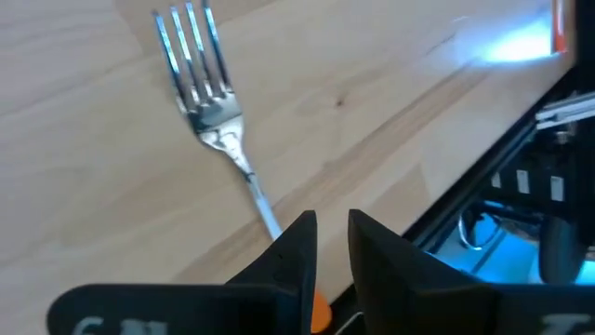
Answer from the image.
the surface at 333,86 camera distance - 18.4 cm.
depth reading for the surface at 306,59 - 17.0 cm.
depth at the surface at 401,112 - 22.1 cm.
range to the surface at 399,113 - 22.0 cm.
